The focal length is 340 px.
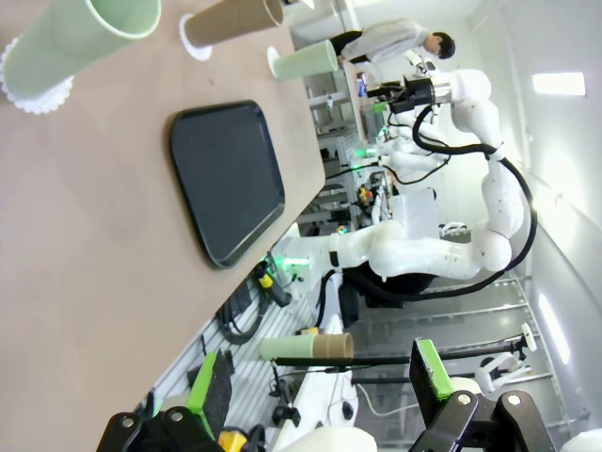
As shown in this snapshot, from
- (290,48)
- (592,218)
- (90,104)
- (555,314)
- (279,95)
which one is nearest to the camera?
(90,104)

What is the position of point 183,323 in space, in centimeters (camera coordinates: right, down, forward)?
(-16.3, 12.9, 45.0)

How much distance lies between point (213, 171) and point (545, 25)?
3.662 meters

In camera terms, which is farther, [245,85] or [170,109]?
[245,85]

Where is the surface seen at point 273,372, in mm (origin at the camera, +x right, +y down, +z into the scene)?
(-77, 401, 919)

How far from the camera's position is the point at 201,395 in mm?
101

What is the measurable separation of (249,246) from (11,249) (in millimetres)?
424

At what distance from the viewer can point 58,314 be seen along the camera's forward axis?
274 millimetres

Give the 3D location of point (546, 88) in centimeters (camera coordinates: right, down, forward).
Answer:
(250.5, -145.6, 261.3)

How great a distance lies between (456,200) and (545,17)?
2680 mm

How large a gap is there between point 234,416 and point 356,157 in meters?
2.310

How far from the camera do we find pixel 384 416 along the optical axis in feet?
9.123

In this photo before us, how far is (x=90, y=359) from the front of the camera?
0.981ft

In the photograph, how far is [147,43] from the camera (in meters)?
0.419

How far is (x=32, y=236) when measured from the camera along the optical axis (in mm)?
257

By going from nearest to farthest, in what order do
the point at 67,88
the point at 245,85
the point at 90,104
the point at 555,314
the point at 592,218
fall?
the point at 67,88 < the point at 90,104 < the point at 245,85 < the point at 592,218 < the point at 555,314

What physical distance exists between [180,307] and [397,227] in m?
0.720

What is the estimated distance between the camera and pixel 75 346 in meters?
0.285

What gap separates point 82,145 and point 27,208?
102 mm

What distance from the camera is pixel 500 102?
388.5 centimetres

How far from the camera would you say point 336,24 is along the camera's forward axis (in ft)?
11.224

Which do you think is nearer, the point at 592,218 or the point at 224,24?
the point at 224,24
